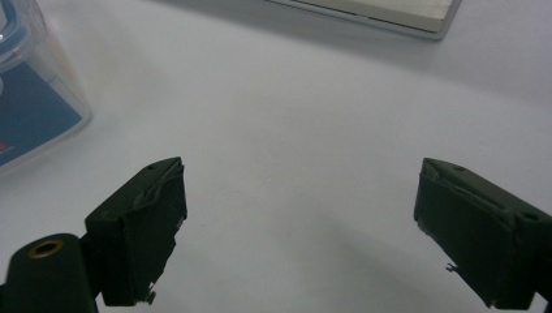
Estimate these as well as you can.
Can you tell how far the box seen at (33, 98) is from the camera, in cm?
15.5cm

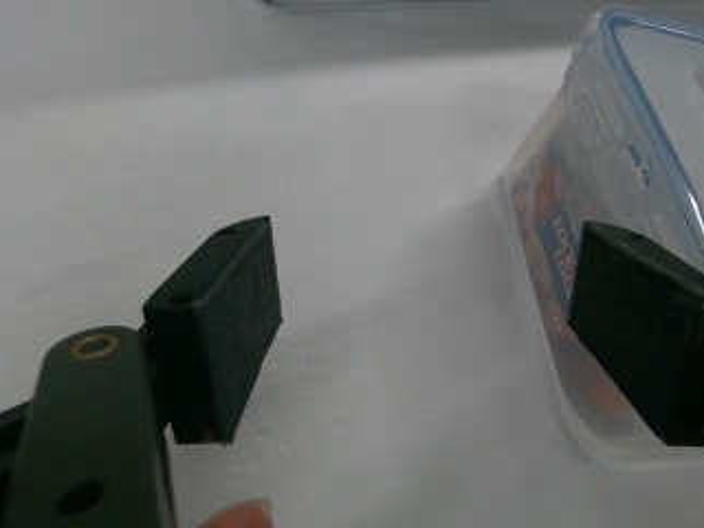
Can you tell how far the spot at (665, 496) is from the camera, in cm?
13.3cm

